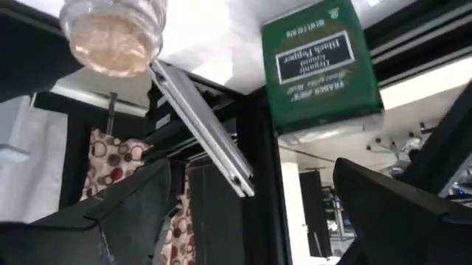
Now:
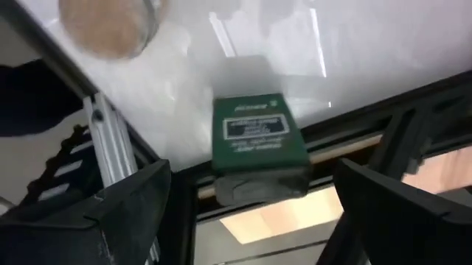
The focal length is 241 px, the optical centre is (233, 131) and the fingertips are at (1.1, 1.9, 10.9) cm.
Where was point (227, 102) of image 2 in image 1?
[275, 27]
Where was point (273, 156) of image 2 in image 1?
[336, 102]
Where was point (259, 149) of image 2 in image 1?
[319, 92]
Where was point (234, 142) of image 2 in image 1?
[290, 87]
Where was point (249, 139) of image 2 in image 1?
[306, 80]
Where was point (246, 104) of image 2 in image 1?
[298, 24]
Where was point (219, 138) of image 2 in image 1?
[273, 82]
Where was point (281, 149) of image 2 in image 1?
[345, 90]
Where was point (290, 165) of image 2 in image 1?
[356, 114]
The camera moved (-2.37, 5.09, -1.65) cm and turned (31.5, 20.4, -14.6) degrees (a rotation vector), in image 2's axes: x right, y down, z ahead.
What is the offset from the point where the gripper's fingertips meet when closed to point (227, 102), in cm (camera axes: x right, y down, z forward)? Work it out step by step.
Same point in image 1: (275, 27)
Lens distortion: small
Without the rotation = (275, 27) rotated by (-31.5, -20.4, 14.6) degrees = (194, 168)
Shift in y = 168 - 102 = 66 px
Pixels from centre = 168 - 131 = 37 px
Depth = (focal length * move down - pixels from centre * move ahead) / shift = (241 * 5.09 - 37 * (-1.65)) / 66 = (1226.69 - (-61.05)) / 66 = 1287.74 / 66 = 19.5 cm
Right of the camera = (x - centre x) * depth / focal length = (227 - 233) * 19.5 / 241 = -0.5 cm
Down from the camera = (y - centre y) * depth / focal length = (102 - 131) * 19.5 / 241 = -2.3 cm
From the fingertips = (right, down, depth) - fingertips = (-0.5, -2.3, 19.5) - (1.1, 1.9, 10.9) = (-1.6, -4.2, 8.6) cm
Between the fingers? no
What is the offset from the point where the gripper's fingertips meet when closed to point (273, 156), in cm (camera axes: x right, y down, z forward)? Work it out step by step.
Same point in image 1: (336, 102)
Lens distortion: small
Without the rotation = (336, 102) rotated by (-31.5, -20.4, 14.6) degrees = (236, 256)
Shift in y = 256 - 156 = 100 px
Pixels from centre = 256 - 131 = 125 px
Depth = (focal length * move down - pixels from centre * move ahead) / shift = (241 * 5.09 - 125 * (-1.65)) / 100 = (1226.69 - (-206.25)) / 100 = 1432.94 / 100 = 14.3 cm
Right of the camera = (x - centre x) * depth / focal length = (273 - 233) * 14.3 / 241 = 2.4 cm
Down from the camera = (y - centre y) * depth / focal length = (156 - 131) * 14.3 / 241 = 1.5 cm
From the fingertips = (right, down, depth) - fingertips = (2.4, 1.5, 14.3) - (1.1, 1.9, 10.9) = (1.3, -0.4, 3.4) cm
Between the fingers? no
